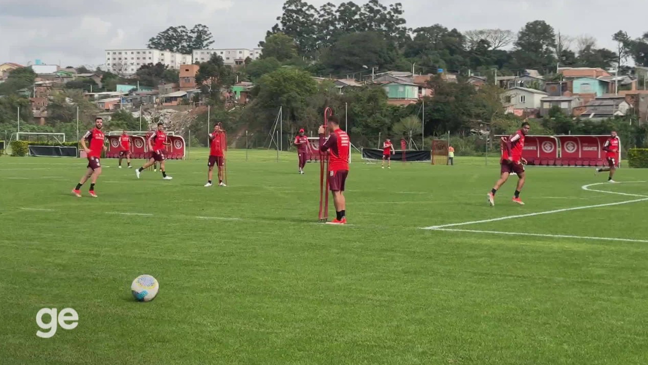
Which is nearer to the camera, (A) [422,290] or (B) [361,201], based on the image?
(A) [422,290]

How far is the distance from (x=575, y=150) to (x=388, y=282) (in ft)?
146

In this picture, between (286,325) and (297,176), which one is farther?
(297,176)

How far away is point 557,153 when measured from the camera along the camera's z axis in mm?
51109

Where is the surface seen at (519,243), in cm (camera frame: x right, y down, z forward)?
(287, 90, 1199)

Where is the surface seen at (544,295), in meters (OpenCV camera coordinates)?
(2.21, 1.13, 8.16)

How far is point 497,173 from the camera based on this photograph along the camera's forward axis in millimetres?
39258

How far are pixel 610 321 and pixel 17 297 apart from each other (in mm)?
5491

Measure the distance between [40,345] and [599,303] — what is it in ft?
16.6

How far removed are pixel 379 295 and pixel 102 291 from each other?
9.11ft

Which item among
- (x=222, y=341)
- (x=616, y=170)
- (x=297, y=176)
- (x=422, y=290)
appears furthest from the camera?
(x=616, y=170)

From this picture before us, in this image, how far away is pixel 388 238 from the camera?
12.5m

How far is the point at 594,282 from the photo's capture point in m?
8.88

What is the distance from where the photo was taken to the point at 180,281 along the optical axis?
28.7ft

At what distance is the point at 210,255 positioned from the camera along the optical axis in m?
10.6

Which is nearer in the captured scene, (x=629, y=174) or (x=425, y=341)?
(x=425, y=341)

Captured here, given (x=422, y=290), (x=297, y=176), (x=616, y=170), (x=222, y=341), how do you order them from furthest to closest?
1. (x=616, y=170)
2. (x=297, y=176)
3. (x=422, y=290)
4. (x=222, y=341)

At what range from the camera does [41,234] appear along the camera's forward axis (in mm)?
12589

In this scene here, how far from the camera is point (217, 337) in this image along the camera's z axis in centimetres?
647

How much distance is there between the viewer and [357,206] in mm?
18578

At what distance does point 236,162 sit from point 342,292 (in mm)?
47334

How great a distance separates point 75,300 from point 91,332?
1.23m

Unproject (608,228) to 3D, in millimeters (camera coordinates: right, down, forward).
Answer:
(4924, 796, 14121)
